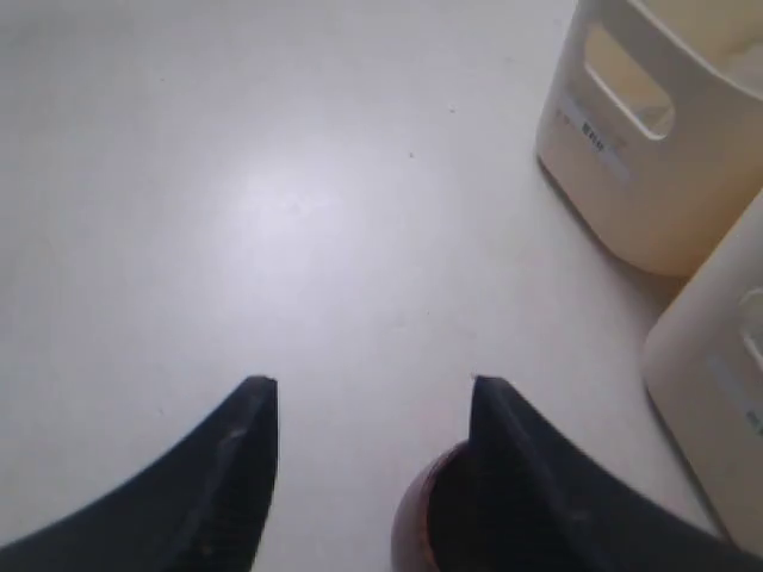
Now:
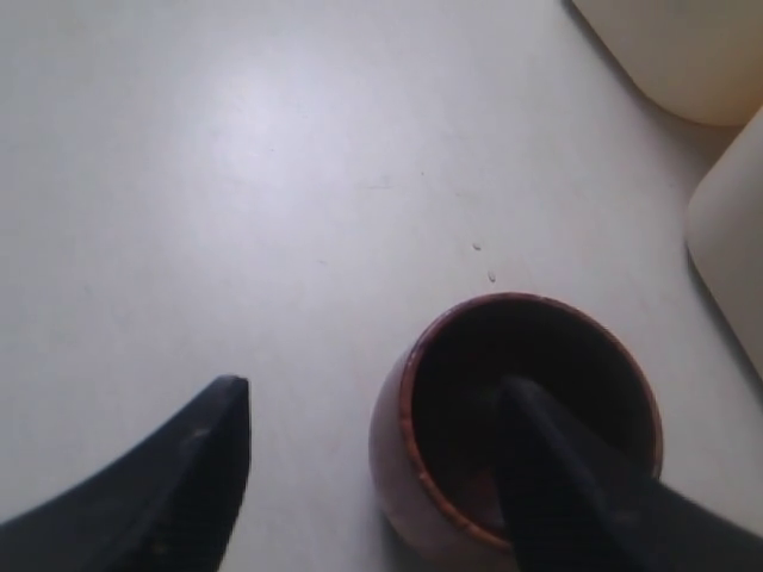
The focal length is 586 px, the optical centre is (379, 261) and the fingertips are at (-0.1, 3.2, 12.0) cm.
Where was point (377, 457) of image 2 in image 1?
[399, 559]
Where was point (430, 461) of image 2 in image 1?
[444, 568]
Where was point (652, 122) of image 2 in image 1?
[614, 272]
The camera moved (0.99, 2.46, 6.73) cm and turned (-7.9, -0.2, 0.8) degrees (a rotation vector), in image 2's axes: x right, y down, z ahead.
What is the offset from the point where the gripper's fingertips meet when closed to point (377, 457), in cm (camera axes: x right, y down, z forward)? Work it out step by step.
Same point in image 1: (399, 559)
Lens distortion: small
Without the rotation = (399, 559) rotated by (7.9, 0.2, -0.8) degrees = (403, 463)
Parallax in x = 403 - 377 = 26 px
Pixels from centre = 403 - 379 = 24 px
Depth = (focal length * move right - pixels from centre * move ahead) / parallax = (586 * 0.99 - 24 * 6.73) / 26 = (580.14 - 161.52) / 26 = 418.62 / 26 = 16.1 cm
Right of the camera = (x - centre x) * depth / focal length = (377 - 379) * 16.1 / 586 = -0.1 cm
Down from the camera = (y - centre y) * depth / focal length = (457 - 261) * 16.1 / 586 = 5.4 cm
Offset = (right, down, depth) - fingertips = (-0.1, 5.4, 16.1) - (-0.1, 3.2, 12.0) = (0.0, 2.2, 4.1) cm
If I closed now, would that point be between the fingertips? no
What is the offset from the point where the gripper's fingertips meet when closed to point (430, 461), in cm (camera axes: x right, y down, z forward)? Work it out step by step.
Same point in image 1: (444, 568)
Lens distortion: small, but there's too little parallax to triangulate reliably
Depth ~ 19.9 cm
Right of the camera = (x - centre x) * depth / focal length = (430 - 379) * 19.9 / 586 = 1.7 cm
Down from the camera = (y - centre y) * depth / focal length = (461 - 261) * 19.9 / 586 = 6.8 cm
Offset = (right, down, depth) - fingertips = (1.7, 6.8, 19.9) - (-0.1, 3.2, 12.0) = (1.8, 3.6, 7.9) cm
If I closed now, would that point be between the fingertips? no
